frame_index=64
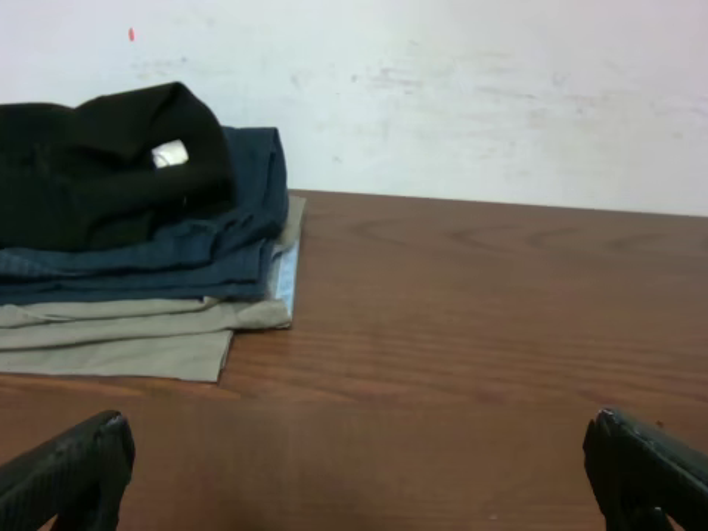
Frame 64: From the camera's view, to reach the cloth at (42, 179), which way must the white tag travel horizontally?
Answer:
left
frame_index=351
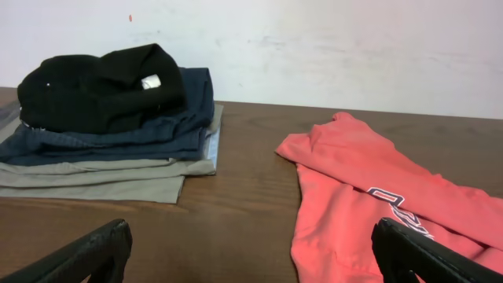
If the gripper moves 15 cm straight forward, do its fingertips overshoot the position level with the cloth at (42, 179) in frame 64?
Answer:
no
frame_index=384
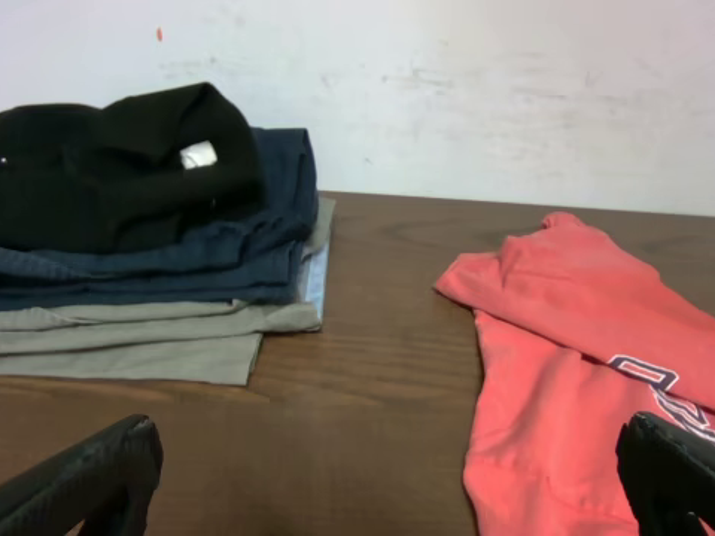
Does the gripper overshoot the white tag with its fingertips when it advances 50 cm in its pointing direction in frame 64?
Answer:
yes
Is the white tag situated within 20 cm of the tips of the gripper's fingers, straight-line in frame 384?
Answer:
no
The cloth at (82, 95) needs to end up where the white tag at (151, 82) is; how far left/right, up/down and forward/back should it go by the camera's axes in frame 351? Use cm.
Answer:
right 7.7 cm; up 3.0 cm; forward 5.5 cm
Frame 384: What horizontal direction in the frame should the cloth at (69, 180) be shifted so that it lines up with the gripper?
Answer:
right
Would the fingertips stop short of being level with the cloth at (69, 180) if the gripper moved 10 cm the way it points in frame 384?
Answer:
yes
